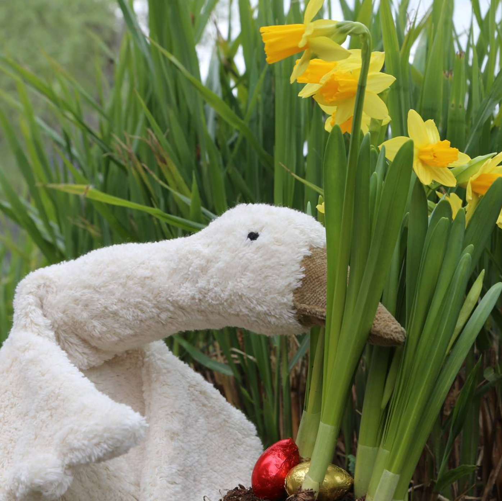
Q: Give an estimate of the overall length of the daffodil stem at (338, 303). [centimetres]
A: Probably 24.6 centimetres.
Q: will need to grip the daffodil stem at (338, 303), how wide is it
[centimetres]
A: About 0.6 centimetres.
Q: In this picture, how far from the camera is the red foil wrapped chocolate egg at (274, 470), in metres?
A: Somewhere near 0.465 metres.
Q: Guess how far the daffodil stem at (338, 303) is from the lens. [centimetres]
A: Roughly 44.1 centimetres.
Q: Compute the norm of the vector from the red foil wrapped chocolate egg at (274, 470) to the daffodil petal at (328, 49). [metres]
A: 0.228 metres or so.
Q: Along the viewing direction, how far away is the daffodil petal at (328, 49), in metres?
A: That's 0.415 metres.
